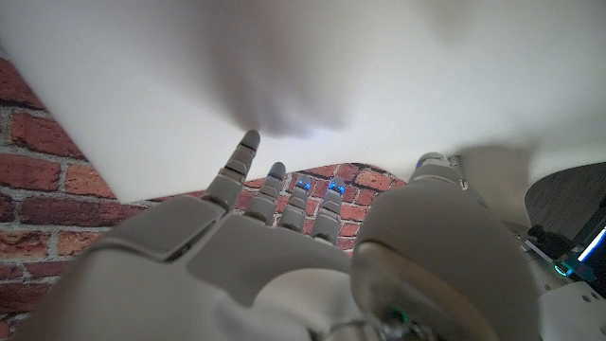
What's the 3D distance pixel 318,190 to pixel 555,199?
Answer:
Roughly 192.4 cm in a straight line.
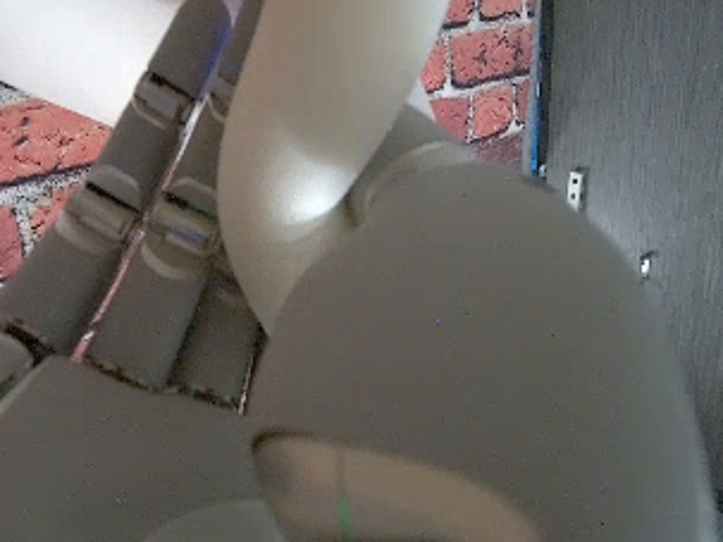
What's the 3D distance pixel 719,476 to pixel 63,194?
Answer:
Roughly 202.8 cm in a straight line.
